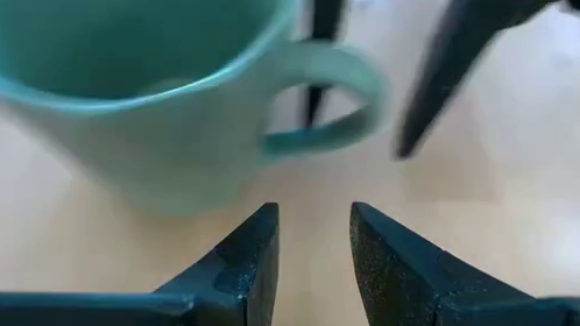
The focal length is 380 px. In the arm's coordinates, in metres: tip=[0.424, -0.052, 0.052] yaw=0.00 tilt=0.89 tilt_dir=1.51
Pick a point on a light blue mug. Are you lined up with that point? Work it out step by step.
Light blue mug: pixel (115, 35)
Where the gripper would land if it went straight down: (294, 264)
Gap right in the image: about -0.073 m
Gap up in the image: about 0.076 m
Image right, in the arm's axes = (cos(yaw), sin(yaw)) = (cos(0.00), sin(0.00)) = (1.000, 0.000)
Image up, in the arm's axes = (-sin(yaw), cos(yaw)) = (0.000, 1.000)
Move = gap right * image right + gap up * image up = -0.073 * (1.000, 0.000) + 0.076 * (0.000, 1.000) = (-0.073, 0.076) m
Target = tip + move = (0.424, -0.052) + (-0.073, 0.076) = (0.351, 0.024) m
Length of the move = sqrt((-0.073)^2 + 0.076^2) = 0.105 m
Lined up (within 0.02 m)? 0.105 >= 0.02, so no
